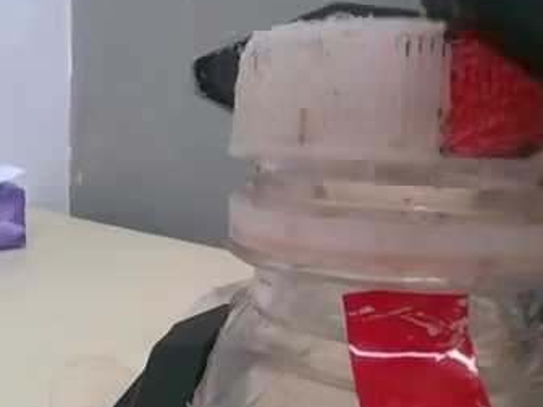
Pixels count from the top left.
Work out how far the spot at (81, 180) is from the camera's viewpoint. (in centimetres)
Around 93.8 cm.

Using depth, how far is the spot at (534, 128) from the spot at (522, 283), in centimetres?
Around 1.5 cm.

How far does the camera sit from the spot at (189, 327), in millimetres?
It's roughly 82 mm from the lens.

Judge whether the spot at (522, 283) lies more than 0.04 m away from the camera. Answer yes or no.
yes

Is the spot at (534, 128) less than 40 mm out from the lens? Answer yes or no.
no

